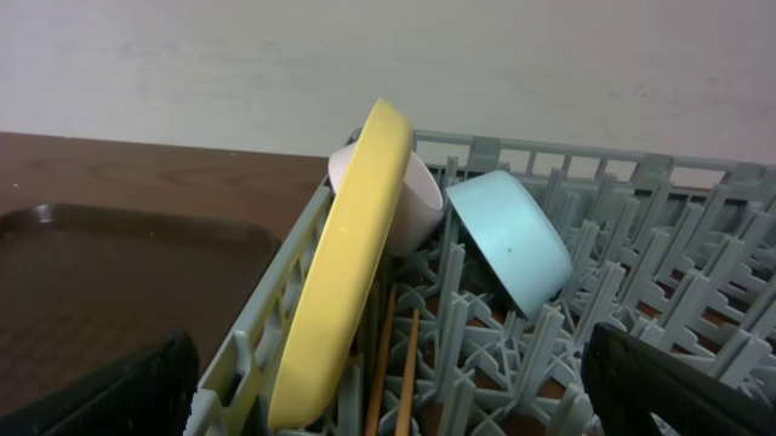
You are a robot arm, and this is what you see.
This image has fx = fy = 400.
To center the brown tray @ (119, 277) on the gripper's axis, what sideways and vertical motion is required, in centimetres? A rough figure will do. Left 24 cm, down 13 cm.
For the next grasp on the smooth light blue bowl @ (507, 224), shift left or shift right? Right.
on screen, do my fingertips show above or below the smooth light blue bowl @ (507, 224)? Below.
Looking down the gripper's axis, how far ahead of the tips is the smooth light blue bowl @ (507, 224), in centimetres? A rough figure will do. 17 cm.
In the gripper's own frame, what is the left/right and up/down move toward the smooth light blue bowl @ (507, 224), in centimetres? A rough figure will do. Right 8 cm, down 4 cm.
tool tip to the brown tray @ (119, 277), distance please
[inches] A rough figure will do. 14 in.
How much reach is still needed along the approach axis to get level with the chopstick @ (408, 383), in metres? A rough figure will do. 0.11 m.
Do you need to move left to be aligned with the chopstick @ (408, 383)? No.
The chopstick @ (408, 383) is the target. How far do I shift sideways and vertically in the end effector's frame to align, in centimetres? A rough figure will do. Right 1 cm, down 13 cm.
